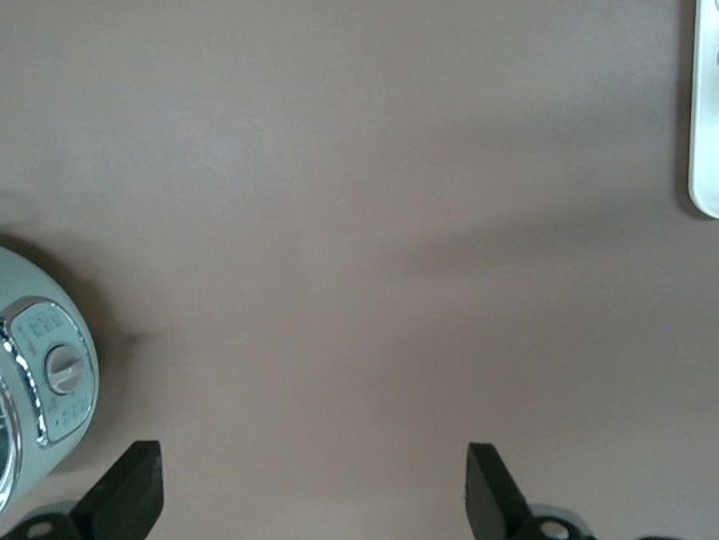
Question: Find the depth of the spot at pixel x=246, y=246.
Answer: approximately 47.3cm

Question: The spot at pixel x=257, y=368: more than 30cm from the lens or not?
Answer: yes

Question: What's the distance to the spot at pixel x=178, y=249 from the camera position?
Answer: approximately 47.5cm

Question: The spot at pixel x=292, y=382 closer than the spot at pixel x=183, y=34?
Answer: no

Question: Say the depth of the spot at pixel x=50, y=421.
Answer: approximately 40.0cm

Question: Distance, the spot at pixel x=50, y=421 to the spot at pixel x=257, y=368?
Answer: approximately 17.9cm

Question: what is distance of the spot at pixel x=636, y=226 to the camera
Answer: approximately 46.2cm

